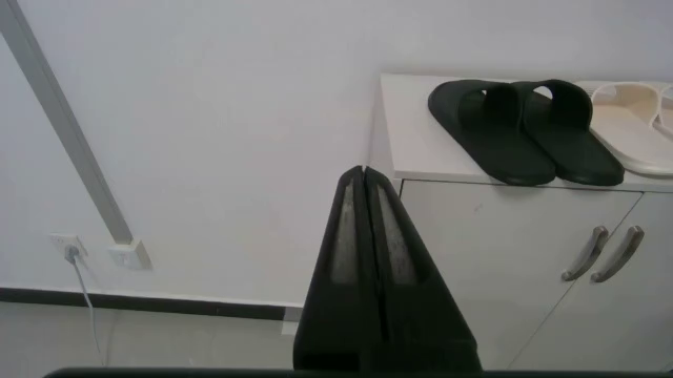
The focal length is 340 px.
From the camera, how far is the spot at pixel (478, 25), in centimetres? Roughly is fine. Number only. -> 46
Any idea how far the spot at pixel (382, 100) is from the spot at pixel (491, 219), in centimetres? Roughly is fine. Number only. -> 19
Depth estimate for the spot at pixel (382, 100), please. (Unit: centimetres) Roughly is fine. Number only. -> 41
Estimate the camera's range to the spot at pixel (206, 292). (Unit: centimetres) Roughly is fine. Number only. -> 85
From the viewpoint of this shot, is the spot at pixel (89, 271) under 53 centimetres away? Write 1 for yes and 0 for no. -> 0
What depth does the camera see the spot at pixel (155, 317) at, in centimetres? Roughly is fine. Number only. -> 89
